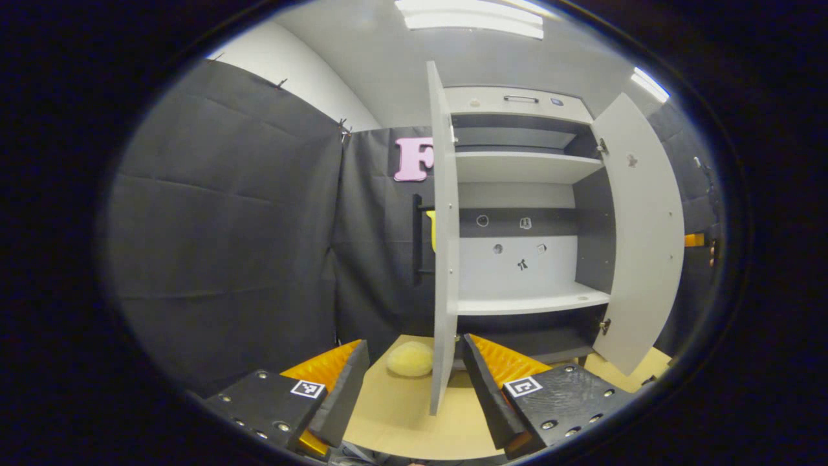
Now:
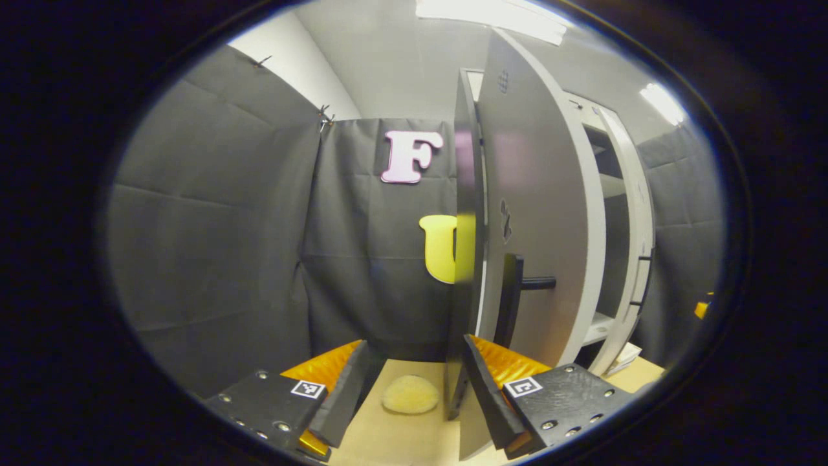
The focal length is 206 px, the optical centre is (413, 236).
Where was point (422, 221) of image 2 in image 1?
[428, 212]
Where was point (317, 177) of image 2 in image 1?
[342, 180]
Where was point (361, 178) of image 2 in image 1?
[378, 179]
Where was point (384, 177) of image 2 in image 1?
[396, 177]
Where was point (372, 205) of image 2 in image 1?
[387, 200]
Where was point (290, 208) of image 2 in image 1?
[320, 205]
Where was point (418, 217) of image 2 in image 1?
[424, 209]
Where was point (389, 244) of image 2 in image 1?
[402, 230]
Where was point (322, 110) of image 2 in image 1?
[341, 123]
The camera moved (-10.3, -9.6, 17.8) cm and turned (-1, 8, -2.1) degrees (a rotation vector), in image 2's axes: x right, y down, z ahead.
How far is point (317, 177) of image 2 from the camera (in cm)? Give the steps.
In image 1: (342, 180)
Lens distortion: too large to triangulate
Estimated depth ≈ 90.6 cm
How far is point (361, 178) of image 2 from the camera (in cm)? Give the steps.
In image 1: (378, 179)
Lens distortion: too large to triangulate
Estimated depth ≈ 92.6 cm
